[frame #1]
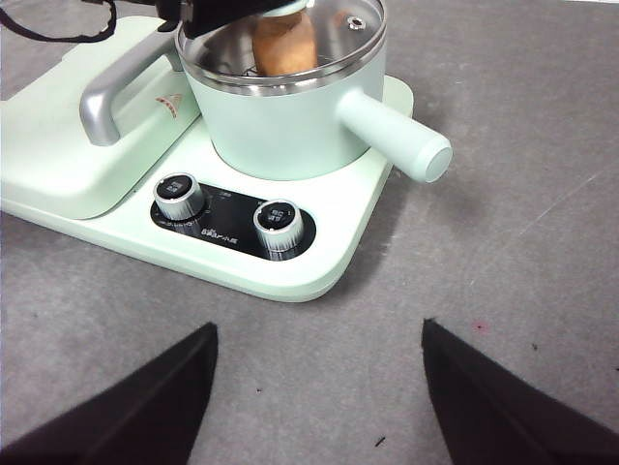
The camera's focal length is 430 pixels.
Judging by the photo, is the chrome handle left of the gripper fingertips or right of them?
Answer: left
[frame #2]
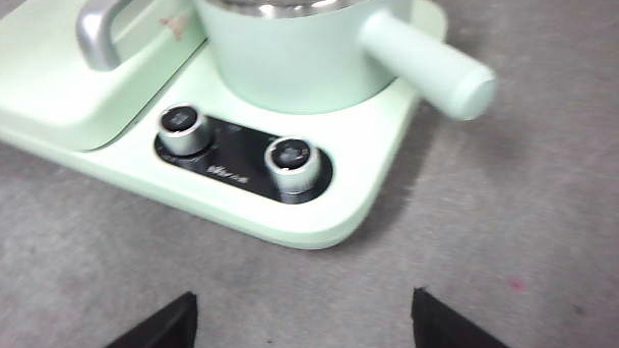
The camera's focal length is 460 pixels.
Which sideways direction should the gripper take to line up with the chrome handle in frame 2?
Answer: left
